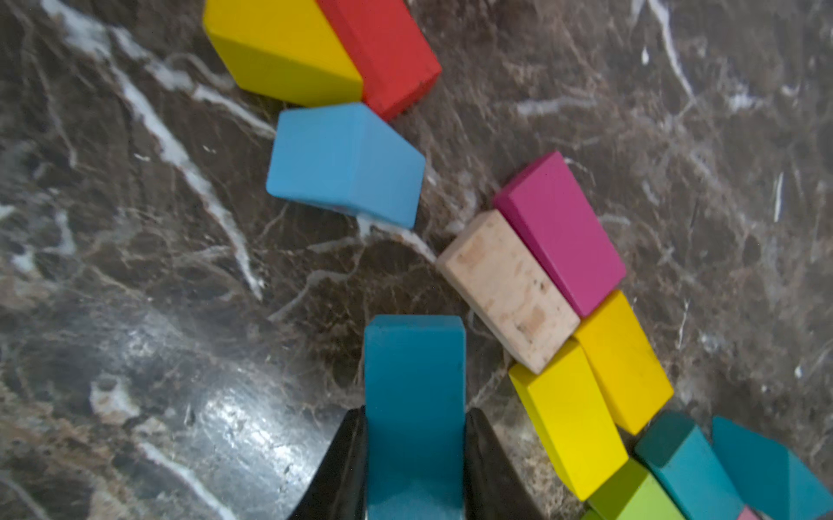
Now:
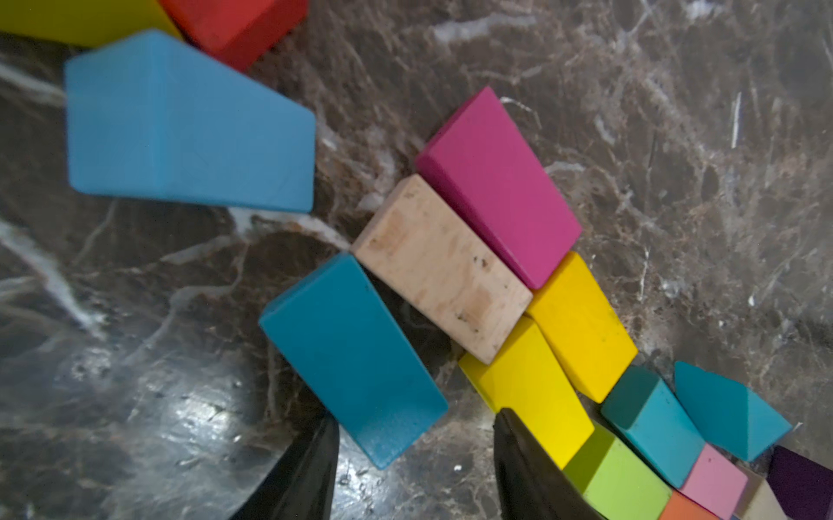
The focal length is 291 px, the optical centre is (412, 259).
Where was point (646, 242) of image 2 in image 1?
[685, 295]
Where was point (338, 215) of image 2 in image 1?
[430, 233]
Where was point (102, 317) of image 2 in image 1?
[262, 283]
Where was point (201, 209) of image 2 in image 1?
[339, 216]
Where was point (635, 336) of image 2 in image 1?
[673, 382]
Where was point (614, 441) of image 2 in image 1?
[648, 477]
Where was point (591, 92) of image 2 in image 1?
[640, 161]
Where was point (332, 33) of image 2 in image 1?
[445, 103]
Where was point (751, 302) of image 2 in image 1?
[798, 373]
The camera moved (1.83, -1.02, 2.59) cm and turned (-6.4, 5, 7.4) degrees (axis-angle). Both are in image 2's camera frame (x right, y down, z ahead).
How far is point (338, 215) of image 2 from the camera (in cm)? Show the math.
Same point in image 1: (430, 233)
Lens distortion: small
With the camera's turn undone = (430, 233) rotated by (6.4, -5, -7.4) degrees = (399, 199)
Parallax in x = 399 − 338 = 61 px
Pixels from centre = 399 − 412 = -13 px
Depth = (focal length × move right − pixels from centre × move ahead) ÷ parallax = (291 × 1.83 − (-13) × 2.59) ÷ 61 = (532.53 − (-33.67)) ÷ 61 = 566.2 ÷ 61 = 9.3 cm
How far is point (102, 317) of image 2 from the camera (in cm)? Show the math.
Same point in image 1: (262, 283)
Lens distortion: small
With the camera's turn undone = (262, 283) rotated by (6.4, -5, -7.4) degrees = (232, 273)
Parallax in x = 232 − 102 = 130 px
Pixels from centre = 232 − 412 = -180 px
Depth = (focal length × move right − pixels from centre × move ahead) ÷ parallax = (291 × 1.83 − (-180) × 2.59) ÷ 130 = (532.53 − (-466.2)) ÷ 130 = 998.73 ÷ 130 = 7.7 cm
